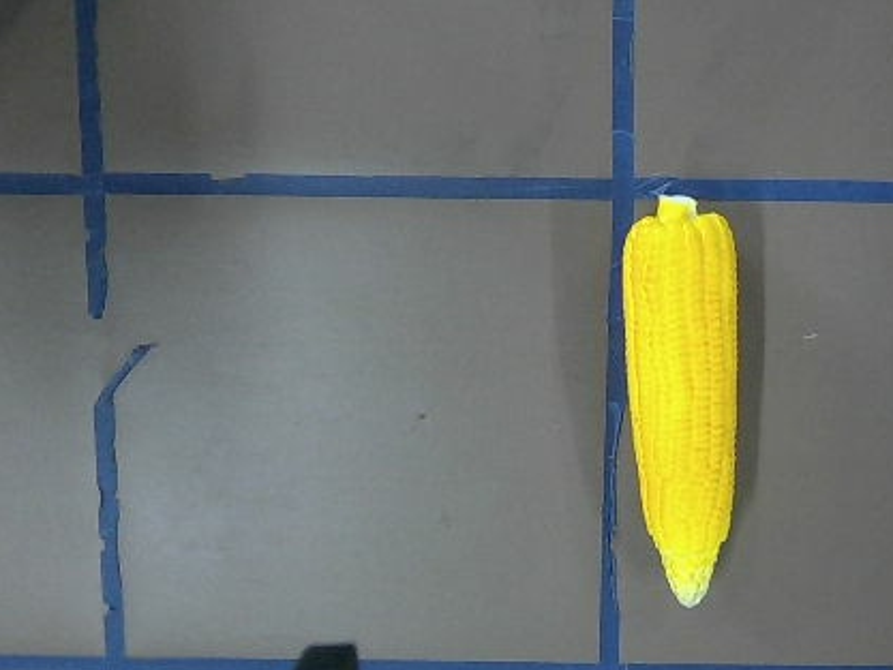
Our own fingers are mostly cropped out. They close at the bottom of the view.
How far away is the corn near (x=679, y=253) from the hand's fingertips? I need it in cm. about 27.1 cm
